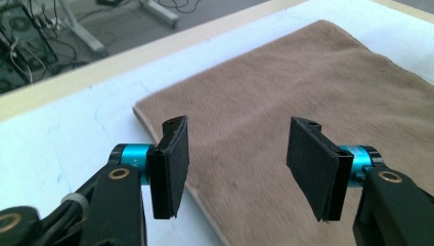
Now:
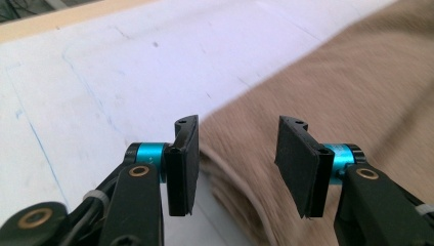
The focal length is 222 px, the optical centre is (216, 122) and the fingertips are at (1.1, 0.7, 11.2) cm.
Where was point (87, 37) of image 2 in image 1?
[116, 94]
